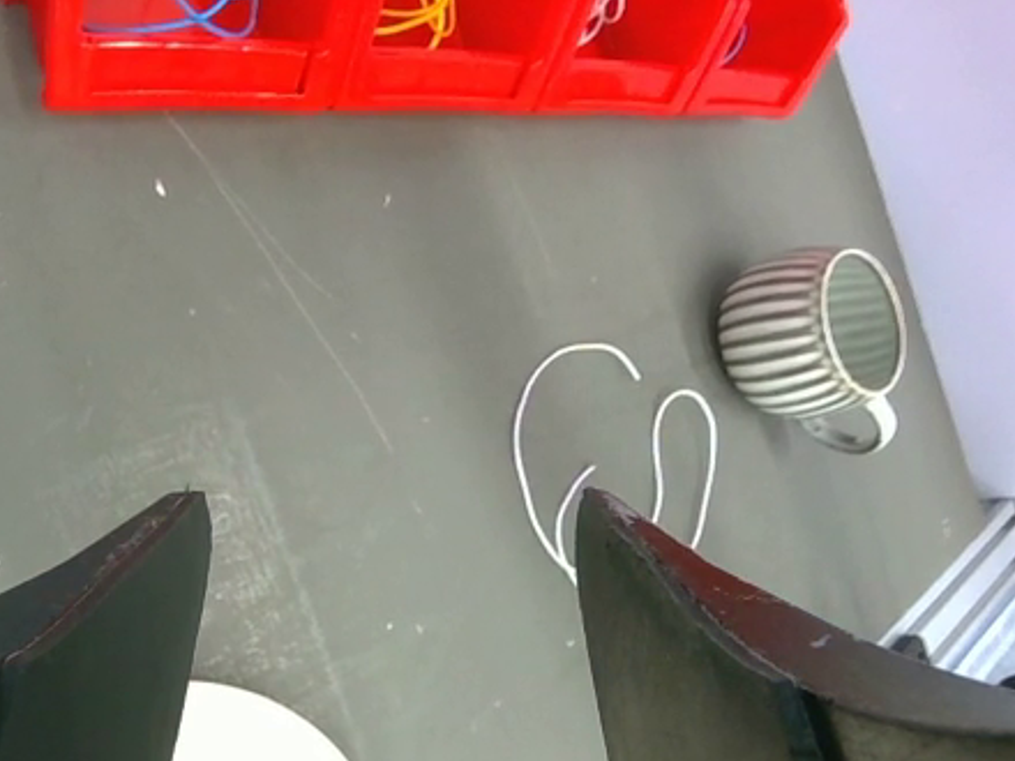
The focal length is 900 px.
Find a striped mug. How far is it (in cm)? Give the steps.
Position in the image: (813, 328)
Edges: (720, 351), (905, 351)
Size in the image = 905 - 720 = 185 px
Real size ≈ 11.1 cm
Depth = focal length · real size / size in the image = 900 · 11.1 / 185 = 54.0 cm
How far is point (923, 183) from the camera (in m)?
0.71
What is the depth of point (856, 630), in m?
0.60
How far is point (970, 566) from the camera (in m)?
0.70
